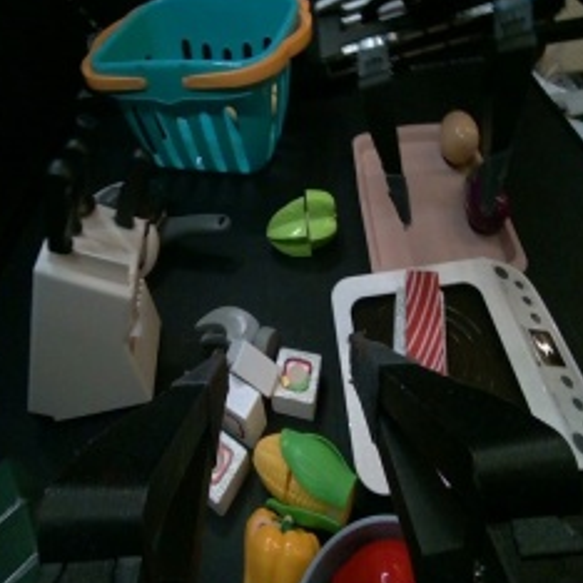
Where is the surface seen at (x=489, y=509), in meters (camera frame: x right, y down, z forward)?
(0.037, 0.030, 0.072)

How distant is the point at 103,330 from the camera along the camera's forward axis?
28.3 cm

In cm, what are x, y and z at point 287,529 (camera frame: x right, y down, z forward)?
(-0.2, 11.2, 24.1)

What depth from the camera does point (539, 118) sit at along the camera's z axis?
51.1 centimetres

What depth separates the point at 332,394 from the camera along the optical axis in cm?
32.8

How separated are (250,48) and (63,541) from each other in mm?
552

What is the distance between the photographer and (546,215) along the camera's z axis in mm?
417

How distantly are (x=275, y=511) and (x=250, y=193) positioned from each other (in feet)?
1.017

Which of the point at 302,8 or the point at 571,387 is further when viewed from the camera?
the point at 302,8

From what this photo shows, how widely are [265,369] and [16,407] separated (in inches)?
9.60

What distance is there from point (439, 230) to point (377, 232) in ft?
0.214

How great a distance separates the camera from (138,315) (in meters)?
0.292

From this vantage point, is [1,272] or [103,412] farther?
[1,272]

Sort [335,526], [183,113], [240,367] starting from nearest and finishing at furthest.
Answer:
[335,526] < [240,367] < [183,113]

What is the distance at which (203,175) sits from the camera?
0.520 m

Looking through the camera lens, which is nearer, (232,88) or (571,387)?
(571,387)

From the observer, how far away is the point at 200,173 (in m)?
0.523

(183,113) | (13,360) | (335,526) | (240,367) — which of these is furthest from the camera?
(183,113)

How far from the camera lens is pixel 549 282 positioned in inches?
14.54

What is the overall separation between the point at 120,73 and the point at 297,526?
0.397 metres

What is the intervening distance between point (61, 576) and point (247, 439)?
0.778 feet

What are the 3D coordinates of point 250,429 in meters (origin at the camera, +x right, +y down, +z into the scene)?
(-0.031, 0.078, 0.293)

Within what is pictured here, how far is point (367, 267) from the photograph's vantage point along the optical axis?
402 millimetres
